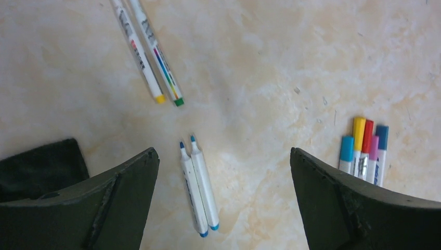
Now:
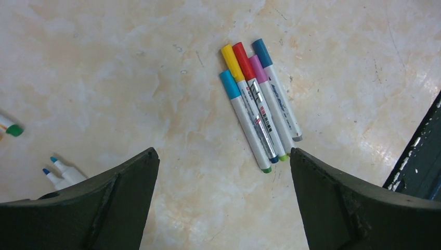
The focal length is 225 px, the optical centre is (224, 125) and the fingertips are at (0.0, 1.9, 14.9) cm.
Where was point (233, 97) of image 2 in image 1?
[346, 160]
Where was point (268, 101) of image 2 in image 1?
[367, 177]
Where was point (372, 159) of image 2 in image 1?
out of view
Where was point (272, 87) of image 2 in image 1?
[376, 167]
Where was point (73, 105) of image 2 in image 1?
[228, 103]
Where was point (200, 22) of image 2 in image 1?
[350, 89]
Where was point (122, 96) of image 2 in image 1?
[266, 116]
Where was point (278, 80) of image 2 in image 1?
[384, 164]
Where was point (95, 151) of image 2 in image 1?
[223, 148]
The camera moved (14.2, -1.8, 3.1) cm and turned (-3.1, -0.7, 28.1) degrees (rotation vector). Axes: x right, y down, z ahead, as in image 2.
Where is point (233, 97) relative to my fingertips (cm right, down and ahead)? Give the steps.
In image 1: (346, 160)
Lens distortion: small
Corrected for the turn = (346, 160) rotated by (3.1, 0.7, -28.1) degrees = (349, 86)
Parallax in x = 349 − 233 = 116 px
Pixels from centre = 349 − 224 = 125 px
Depth = (focal length × move right − pixels from centre × move ahead) / parallax = (225 × 14.2 − 125 × 3.1) / 116 = (3195 − 387.5) / 116 = 2807.5 / 116 = 24.2 cm
Right of the camera = (x − centre x) × depth / focal length = (233 − 224) × 24.2 / 225 = 1.0 cm
Down from the camera = (y − centre y) × depth / focal length = (97 − 125) × 24.2 / 225 = -3.0 cm
Offset = (right, down, depth) − fingertips = (1.0, -3.0, 24.2) − (0.0, 1.9, 14.9) = (1.0, -4.9, 9.3) cm
Would the fingertips close on that exact spot? no
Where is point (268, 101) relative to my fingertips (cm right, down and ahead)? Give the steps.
In image 1: (367, 177)
Lens distortion: small
Corrected for the turn = (367, 177) rotated by (3.1, 0.7, -28.1) degrees = (375, 91)
Parallax in x = 375 − 268 = 107 px
Pixels from centre = 375 − 224 = 151 px
Depth = (focal length × move right − pixels from centre × move ahead) / parallax = (225 × 14.2 − 151 × 3.1) / 107 = (3195 − 468.1) / 107 = 2726.9 / 107 = 25.5 cm
Right of the camera = (x − centre x) × depth / focal length = (268 − 224) × 25.5 / 225 = 5.0 cm
Down from the camera = (y − centre y) × depth / focal length = (101 − 125) × 25.5 / 225 = -2.7 cm
Offset = (right, down, depth) − fingertips = (5.0, -2.7, 25.5) − (0.0, 1.9, 14.9) = (5.0, -4.6, 10.6) cm
Would the fingertips close on that exact spot? no
